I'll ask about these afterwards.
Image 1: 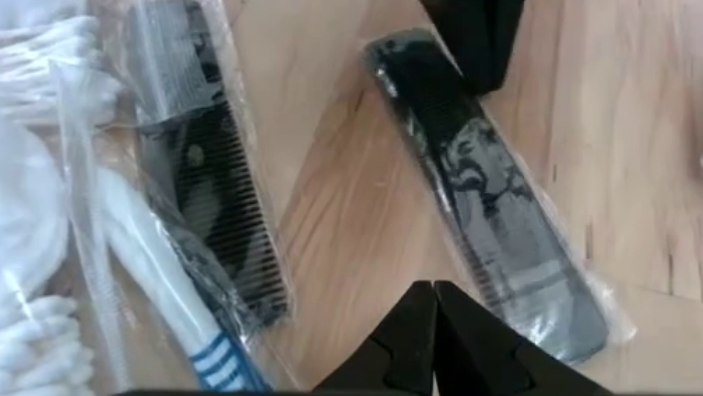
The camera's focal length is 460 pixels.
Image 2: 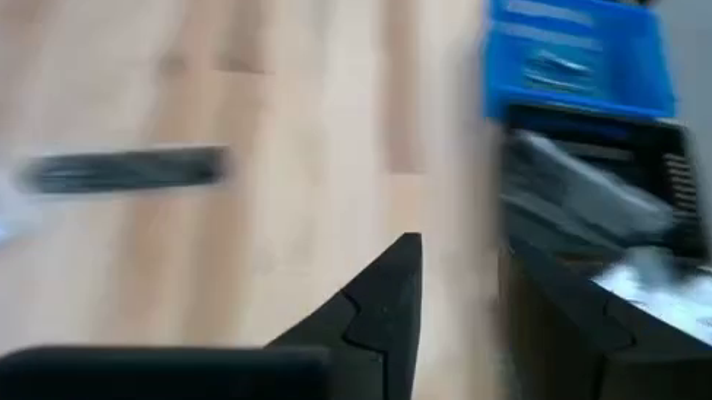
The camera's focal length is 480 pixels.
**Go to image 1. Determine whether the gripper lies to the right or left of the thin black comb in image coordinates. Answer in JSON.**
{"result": "left"}

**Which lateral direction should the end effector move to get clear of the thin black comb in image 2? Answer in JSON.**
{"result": "right"}

